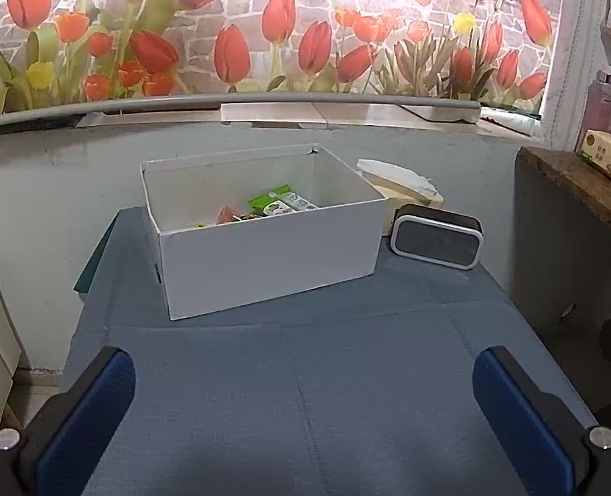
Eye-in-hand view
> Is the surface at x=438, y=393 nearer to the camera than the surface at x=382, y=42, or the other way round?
the surface at x=438, y=393
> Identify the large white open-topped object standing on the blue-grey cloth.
It is an open box with some small packets inside.
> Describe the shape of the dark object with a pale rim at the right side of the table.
Its front is a rectangle with rounded corners.
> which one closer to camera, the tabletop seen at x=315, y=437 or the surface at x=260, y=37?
the tabletop seen at x=315, y=437
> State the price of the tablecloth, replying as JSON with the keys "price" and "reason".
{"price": null, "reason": "The photo does not show what the tablecloth cost, so I can't tell."}
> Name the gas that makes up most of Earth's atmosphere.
Nitrogen
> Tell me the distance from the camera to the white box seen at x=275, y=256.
18.9 inches
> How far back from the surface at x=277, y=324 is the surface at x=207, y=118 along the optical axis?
9.0 inches
